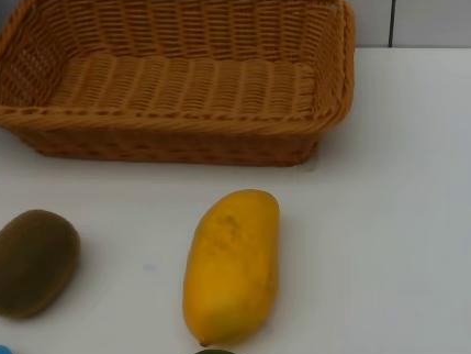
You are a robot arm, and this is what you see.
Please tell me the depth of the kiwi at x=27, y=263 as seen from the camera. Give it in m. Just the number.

0.428

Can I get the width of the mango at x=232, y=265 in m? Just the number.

0.058

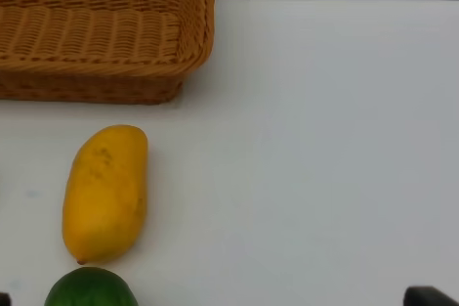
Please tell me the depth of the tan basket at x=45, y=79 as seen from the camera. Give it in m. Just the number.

0.488

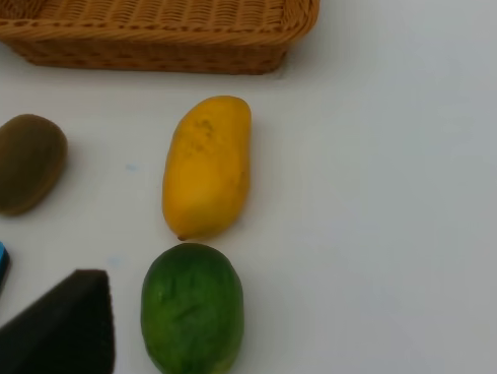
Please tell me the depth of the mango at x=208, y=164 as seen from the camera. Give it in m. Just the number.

0.407

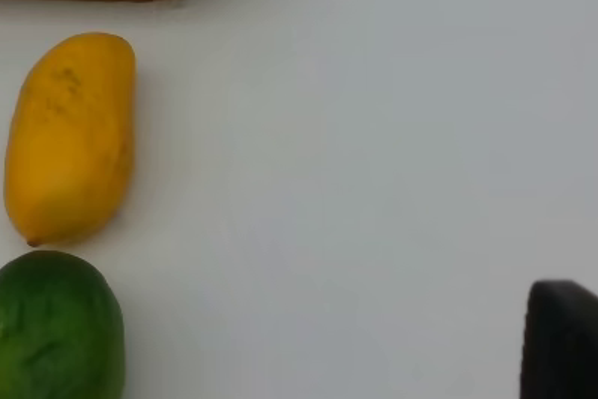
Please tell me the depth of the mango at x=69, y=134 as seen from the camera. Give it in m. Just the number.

0.406

